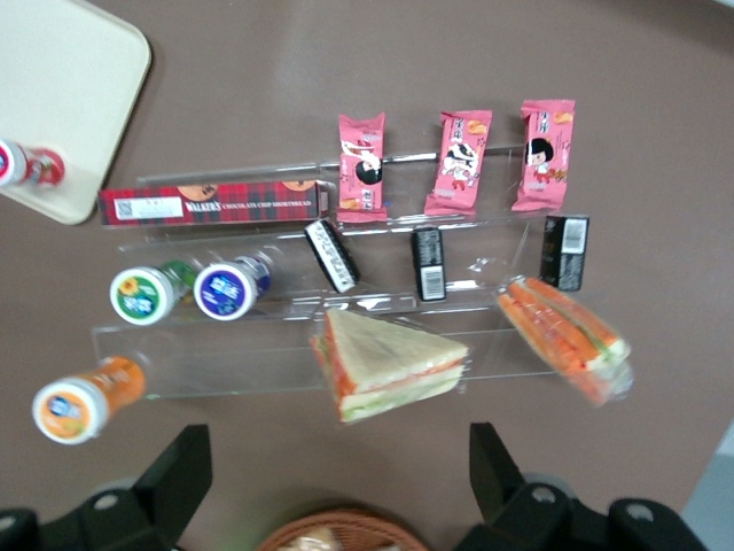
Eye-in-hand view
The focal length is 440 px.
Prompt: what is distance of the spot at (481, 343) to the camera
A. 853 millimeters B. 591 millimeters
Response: B. 591 millimeters

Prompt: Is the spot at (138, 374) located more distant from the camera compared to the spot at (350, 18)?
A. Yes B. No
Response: B. No

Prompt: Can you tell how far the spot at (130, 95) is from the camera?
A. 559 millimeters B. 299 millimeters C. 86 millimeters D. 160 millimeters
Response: A. 559 millimeters

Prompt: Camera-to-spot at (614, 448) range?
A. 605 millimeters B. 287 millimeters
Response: A. 605 millimeters

